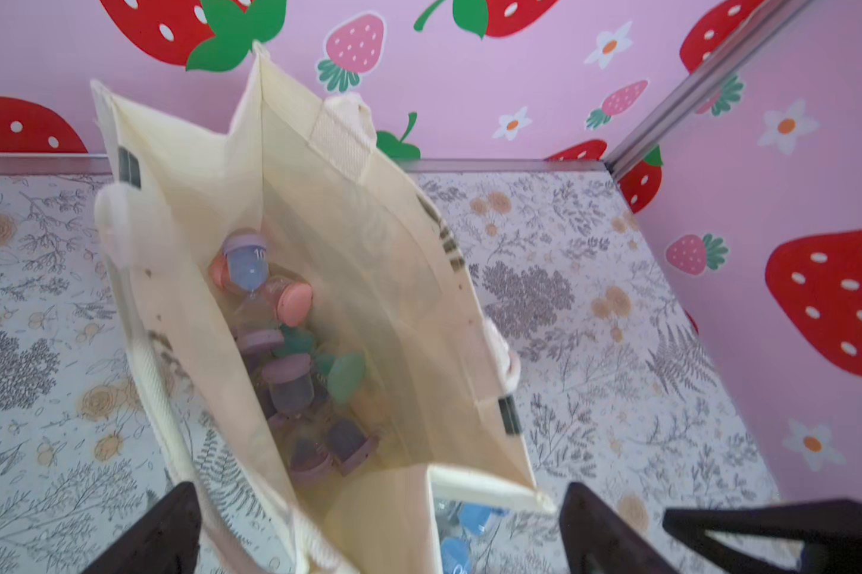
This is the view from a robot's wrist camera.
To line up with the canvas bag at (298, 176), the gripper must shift left.
